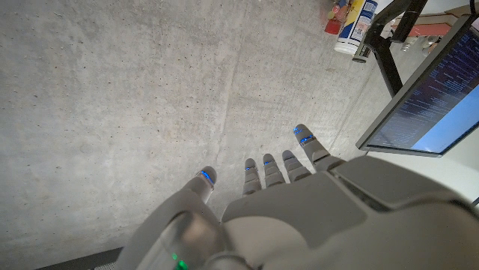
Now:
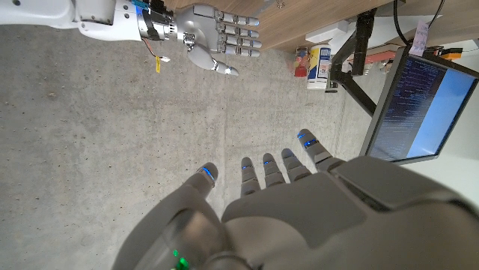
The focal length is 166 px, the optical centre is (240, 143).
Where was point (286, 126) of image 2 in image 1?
[299, 88]
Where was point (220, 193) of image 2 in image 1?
[217, 139]
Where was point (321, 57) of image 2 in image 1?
[362, 12]
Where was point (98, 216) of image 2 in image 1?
[96, 129]
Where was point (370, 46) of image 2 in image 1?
[425, 12]
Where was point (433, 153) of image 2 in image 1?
[439, 152]
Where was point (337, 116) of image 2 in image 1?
[355, 92]
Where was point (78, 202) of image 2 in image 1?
[76, 111]
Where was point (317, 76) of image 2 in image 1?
[350, 37]
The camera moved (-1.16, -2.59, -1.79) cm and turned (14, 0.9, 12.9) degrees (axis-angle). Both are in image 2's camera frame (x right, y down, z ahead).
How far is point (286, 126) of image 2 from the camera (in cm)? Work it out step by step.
In image 1: (299, 88)
Lens distortion: small
Corrected for the turn = (299, 88) rotated by (-14, -0.9, -12.9) degrees = (284, 120)
Shift in y = 120 - 126 = -6 px, too small to triangulate
Estimated depth: about 118.9 cm
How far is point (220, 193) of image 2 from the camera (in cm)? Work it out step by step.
In image 1: (217, 139)
Lens distortion: small
Corrected for the turn = (217, 139) rotated by (-14, -0.9, -12.9) degrees = (218, 186)
Shift in y = 186 - 193 = -7 px, too small to triangulate
Estimated depth: about 101.2 cm
